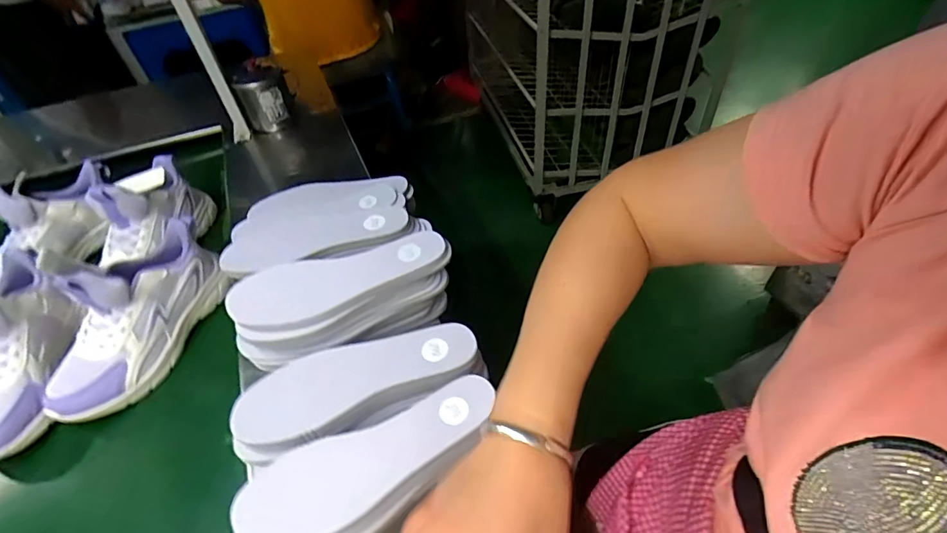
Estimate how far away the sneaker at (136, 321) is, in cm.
55.5
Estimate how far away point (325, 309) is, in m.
0.476
